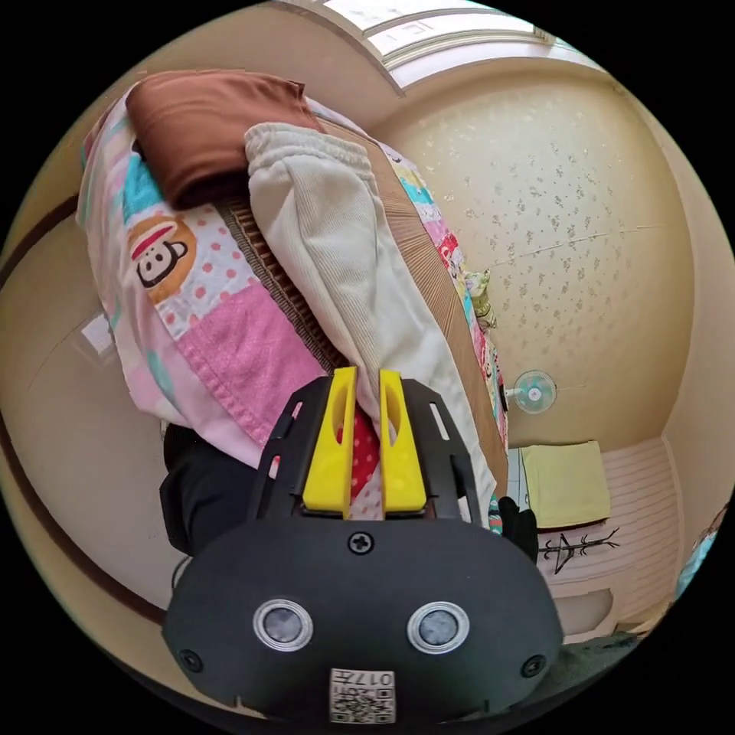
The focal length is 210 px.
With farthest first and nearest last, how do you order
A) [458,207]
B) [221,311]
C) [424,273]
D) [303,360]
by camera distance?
[458,207] → [424,273] → [303,360] → [221,311]

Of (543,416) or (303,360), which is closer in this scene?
(303,360)

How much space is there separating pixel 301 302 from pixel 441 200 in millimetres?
1810

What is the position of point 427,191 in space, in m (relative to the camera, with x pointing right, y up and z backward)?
(0.397, 1.292, -1.164)

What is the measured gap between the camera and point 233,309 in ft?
0.522

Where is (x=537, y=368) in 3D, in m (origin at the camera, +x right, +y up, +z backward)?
(1.664, 0.067, -1.792)

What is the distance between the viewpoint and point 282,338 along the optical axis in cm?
19.5

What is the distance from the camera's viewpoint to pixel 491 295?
5.305ft

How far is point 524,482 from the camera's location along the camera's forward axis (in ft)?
6.590

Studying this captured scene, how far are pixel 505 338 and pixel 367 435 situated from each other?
6.597ft

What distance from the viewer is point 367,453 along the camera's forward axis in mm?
262

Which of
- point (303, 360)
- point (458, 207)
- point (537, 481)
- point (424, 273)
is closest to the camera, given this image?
point (303, 360)

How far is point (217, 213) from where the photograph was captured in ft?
0.474

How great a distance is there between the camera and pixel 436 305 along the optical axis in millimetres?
626

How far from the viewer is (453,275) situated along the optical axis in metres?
1.056

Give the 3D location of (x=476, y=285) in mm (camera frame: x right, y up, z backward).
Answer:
(768, 651, -1390)

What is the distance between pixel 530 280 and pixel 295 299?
6.441ft

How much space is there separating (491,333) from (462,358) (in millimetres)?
1319

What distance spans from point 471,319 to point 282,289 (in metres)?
1.343

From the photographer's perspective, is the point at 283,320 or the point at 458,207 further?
the point at 458,207

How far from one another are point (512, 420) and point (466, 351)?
1991 mm

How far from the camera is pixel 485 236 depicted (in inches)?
53.38
